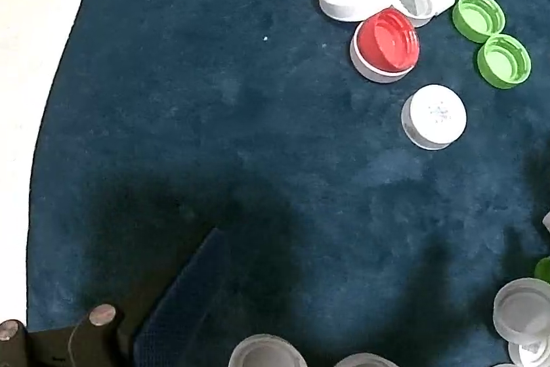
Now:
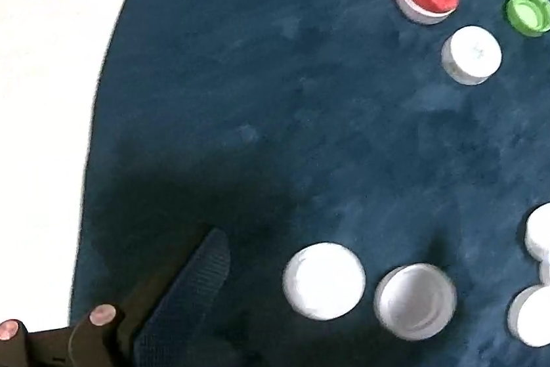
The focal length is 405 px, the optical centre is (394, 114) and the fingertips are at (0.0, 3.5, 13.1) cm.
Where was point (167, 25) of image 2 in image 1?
[102, 91]
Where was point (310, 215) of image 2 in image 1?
[252, 302]
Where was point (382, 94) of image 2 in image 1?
[330, 167]
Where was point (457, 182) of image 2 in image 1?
[414, 261]
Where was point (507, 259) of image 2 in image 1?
[471, 338]
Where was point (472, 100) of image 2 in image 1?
[434, 167]
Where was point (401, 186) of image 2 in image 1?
[351, 269]
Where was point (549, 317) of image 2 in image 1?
out of view
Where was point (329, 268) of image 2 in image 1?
[274, 360]
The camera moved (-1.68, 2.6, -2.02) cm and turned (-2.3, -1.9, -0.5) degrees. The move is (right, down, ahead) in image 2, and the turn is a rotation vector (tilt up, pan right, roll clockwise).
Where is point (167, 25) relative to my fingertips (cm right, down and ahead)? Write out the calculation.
In image 1: (102, 91)
Lens distortion: too large to triangulate
Depth ≈ 17.4 cm
Right of the camera ≈ -11.2 cm
Down from the camera ≈ -4.4 cm
From the fingertips = (right, down, depth) − fingertips = (-11.2, -4.4, 17.4) − (0.0, 3.5, 13.1) = (-11.2, -7.9, 4.3) cm
Between the fingers? no
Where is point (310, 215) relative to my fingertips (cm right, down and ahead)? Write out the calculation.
In image 1: (252, 302)
Lens distortion: too large to triangulate
Depth ≈ 17.0 cm
Right of the camera ≈ -3.7 cm
Down from the camera ≈ 4.4 cm
From the fingertips = (right, down, depth) − fingertips = (-3.7, 4.4, 17.0) − (0.0, 3.5, 13.1) = (-3.7, 0.9, 3.9) cm
Between the fingers? no
